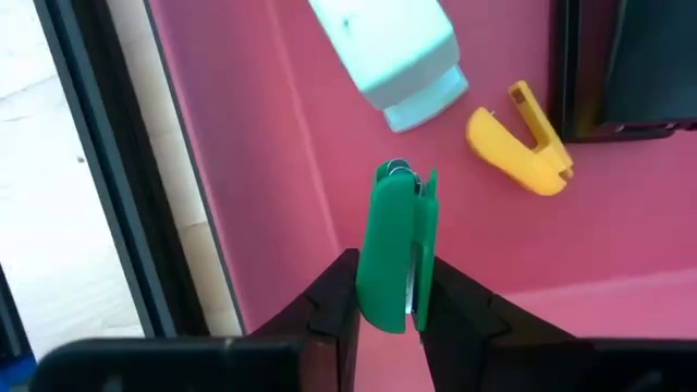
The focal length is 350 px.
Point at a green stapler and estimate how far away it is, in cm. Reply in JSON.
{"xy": [392, 245], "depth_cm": 8.1}
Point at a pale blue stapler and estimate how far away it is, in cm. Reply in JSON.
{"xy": [392, 49], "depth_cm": 8.9}
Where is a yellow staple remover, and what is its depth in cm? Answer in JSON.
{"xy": [512, 152], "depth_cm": 12.3}
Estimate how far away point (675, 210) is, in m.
0.125
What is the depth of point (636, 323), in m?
0.136
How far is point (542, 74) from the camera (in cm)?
13.0
